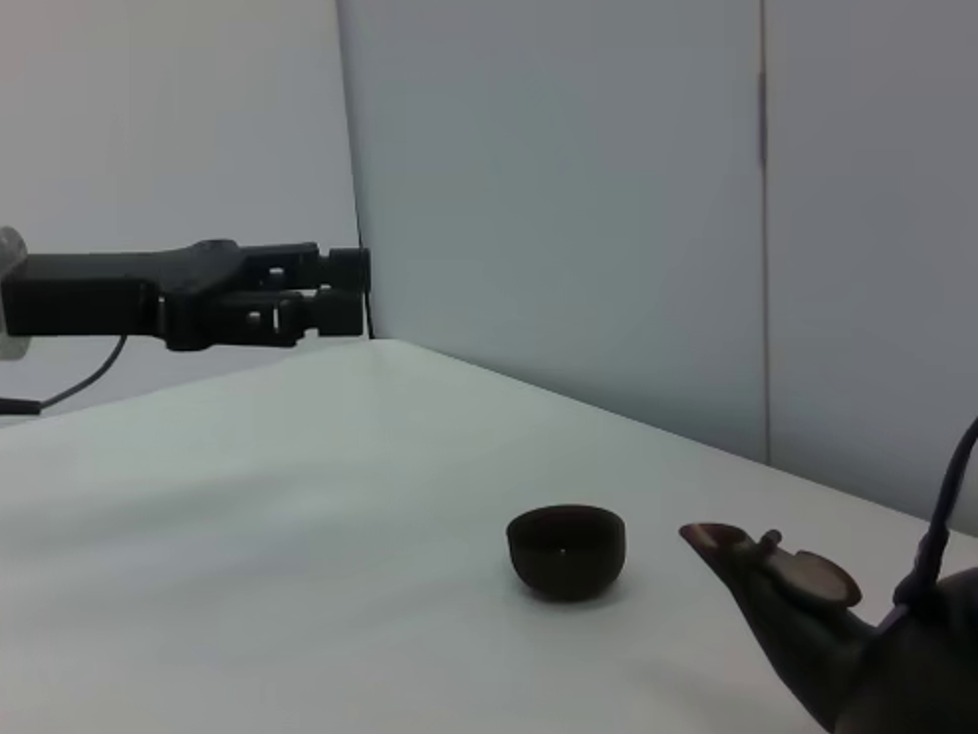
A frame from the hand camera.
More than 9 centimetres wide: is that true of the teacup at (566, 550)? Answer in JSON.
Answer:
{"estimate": false}
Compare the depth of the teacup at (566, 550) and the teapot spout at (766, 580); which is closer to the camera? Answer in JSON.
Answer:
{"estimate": "teapot spout"}
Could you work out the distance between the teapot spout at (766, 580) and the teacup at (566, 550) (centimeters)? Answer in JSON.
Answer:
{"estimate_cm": 17.1}
